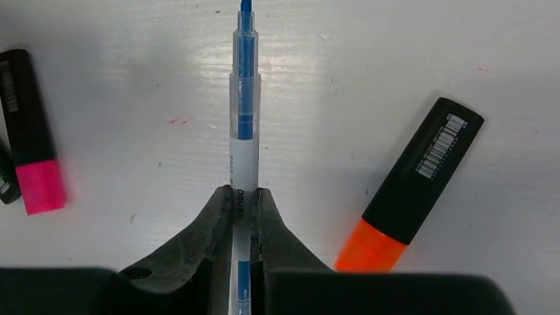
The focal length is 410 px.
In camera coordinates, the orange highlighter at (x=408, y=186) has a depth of 0.204 m.
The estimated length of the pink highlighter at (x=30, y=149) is 0.104 m.
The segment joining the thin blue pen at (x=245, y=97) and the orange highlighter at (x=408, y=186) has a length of 0.112 m.
